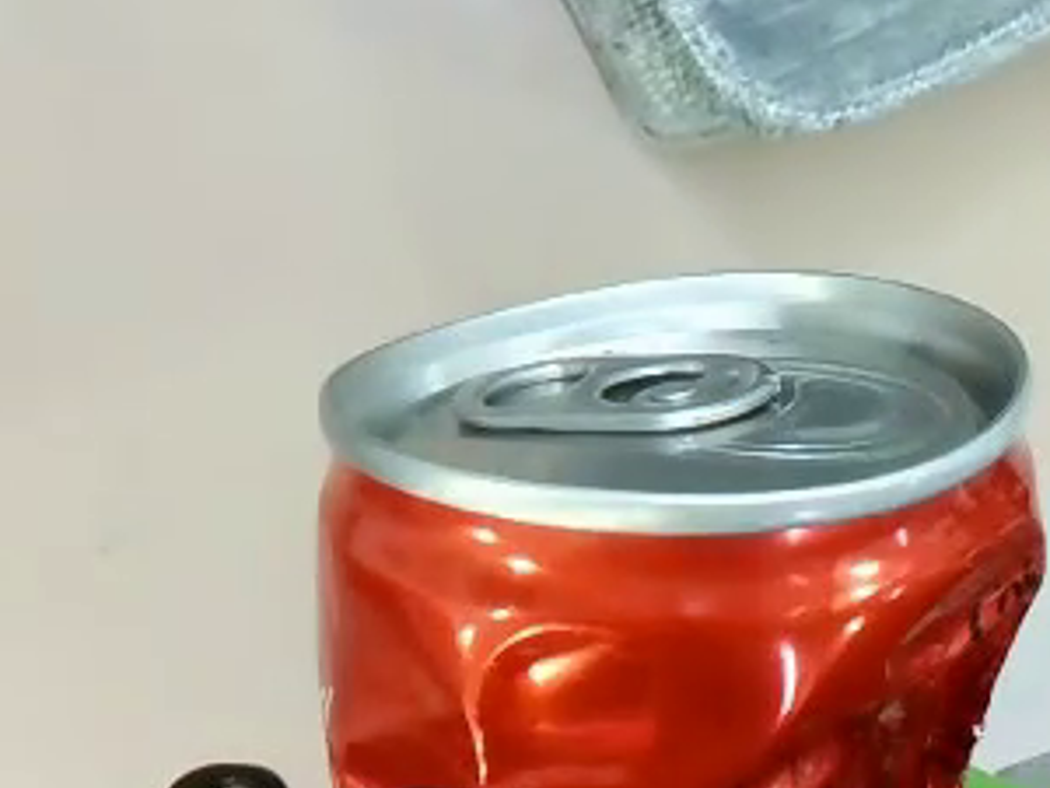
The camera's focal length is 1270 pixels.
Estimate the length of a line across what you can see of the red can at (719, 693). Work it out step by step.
Actual size: about 6.0 cm
Edge pixels: (329, 712), (993, 680)
Size in pixels = sqrt((993 - 329)^2 + (712 - 680)^2) = 665 px
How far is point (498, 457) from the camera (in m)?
0.104
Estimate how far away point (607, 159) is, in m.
0.339
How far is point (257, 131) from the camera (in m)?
0.332
